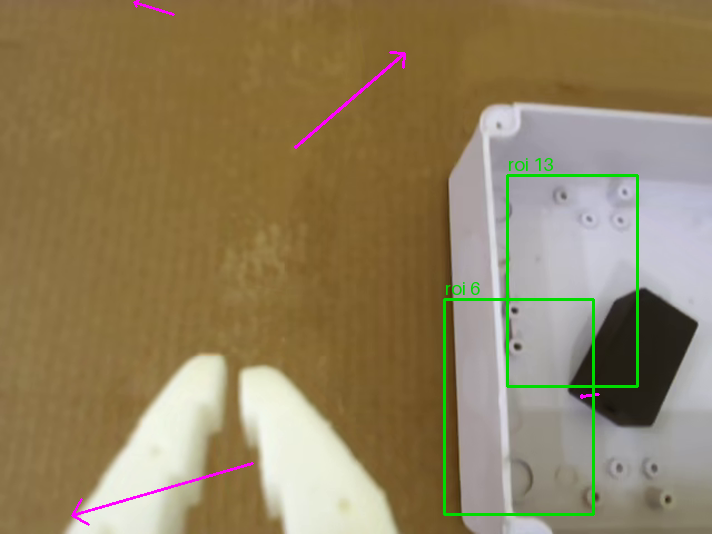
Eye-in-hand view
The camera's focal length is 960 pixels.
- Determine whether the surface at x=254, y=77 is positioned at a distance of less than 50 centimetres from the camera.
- Yes.
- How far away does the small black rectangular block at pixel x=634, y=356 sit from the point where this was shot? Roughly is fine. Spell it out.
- Twenty-five centimetres.
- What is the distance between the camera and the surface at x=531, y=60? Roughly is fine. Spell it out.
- Twenty-seven centimetres.
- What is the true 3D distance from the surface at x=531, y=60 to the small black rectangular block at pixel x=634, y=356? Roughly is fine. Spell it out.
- Nine centimetres.
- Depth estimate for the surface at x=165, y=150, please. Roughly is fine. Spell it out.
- Twenty-five centimetres.
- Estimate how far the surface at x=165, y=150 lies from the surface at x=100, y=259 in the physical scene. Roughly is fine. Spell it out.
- Three centimetres.
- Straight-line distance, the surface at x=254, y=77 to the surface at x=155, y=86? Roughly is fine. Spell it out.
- Three centimetres.
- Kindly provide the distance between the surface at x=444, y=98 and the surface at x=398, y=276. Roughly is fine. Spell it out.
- Five centimetres.
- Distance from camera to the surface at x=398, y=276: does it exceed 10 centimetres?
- Yes.
